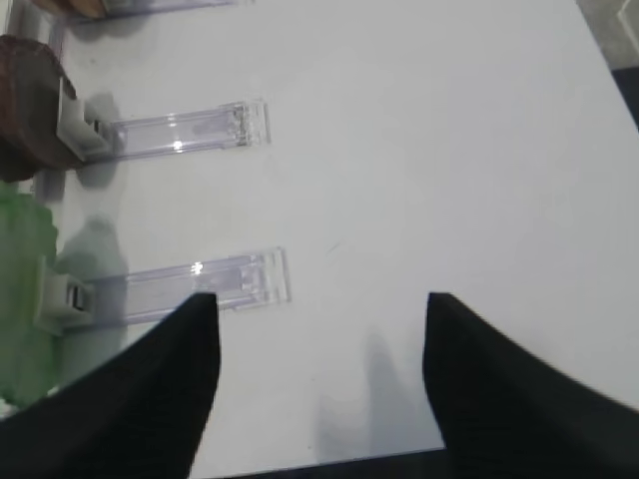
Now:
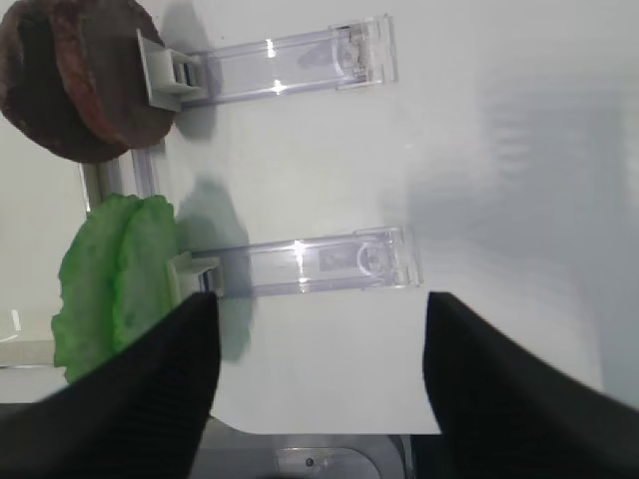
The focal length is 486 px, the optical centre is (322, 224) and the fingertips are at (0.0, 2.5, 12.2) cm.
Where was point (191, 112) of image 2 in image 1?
[93, 166]
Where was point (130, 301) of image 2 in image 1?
out of view
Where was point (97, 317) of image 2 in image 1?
out of view
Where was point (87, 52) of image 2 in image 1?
[14, 68]
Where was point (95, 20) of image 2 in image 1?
[27, 57]
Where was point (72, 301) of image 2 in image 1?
out of view
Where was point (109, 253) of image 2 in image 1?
out of view
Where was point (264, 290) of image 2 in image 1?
[134, 319]
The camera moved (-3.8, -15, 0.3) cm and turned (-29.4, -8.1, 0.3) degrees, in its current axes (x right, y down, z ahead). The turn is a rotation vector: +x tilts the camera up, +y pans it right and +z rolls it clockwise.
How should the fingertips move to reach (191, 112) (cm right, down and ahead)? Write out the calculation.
Same point in image 1: (93, 166)
Lens distortion: small
Without the rotation = (93, 166) rotated by (29.4, 8.1, -0.3) degrees = (133, -117)
Disparity in y = -117 - 112 = -229 px
Pixels from centre = -117 - 224 = -341 px
Depth = (focal length · move down - pixels from centre · move ahead) / disparity = (486 · (-15) - (-341) · 0.3) / (-229) = (-7290 - (-102.3)) / (-229) = -7187.7 / (-229) = 31.4 cm
Right of the camera = (x - centre x) · depth / focal length = (191 - 322) · 31.4 / 486 = -8.5 cm
Down from the camera = (y - centre y) · depth / focal length = (112 - 224) · 31.4 / 486 = -7.2 cm
From the fingertips = (right, down, depth) - fingertips = (-8.5, -7.2, 31.4) - (0.0, 2.5, 12.2) = (-8.5, -9.7, 19.2) cm
Between the fingers? no
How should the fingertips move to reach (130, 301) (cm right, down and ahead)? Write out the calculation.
Same point in image 1: out of view, so can't triangulate
Depth by eye ≈ 23.2 cm
Right of the camera = (x - centre x) · depth / focal length = (130 - 322) · 23.2 / 486 = -9.2 cm
Down from the camera = (y - centre y) · depth / focal length = (301 - 224) · 23.2 / 486 = 3.7 cm
From the fingertips = (right, down, depth) - fingertips = (-9.2, 3.7, 23.2) - (0.0, 2.5, 12.2) = (-9.2, 1.2, 11.0) cm
Between the fingers? no
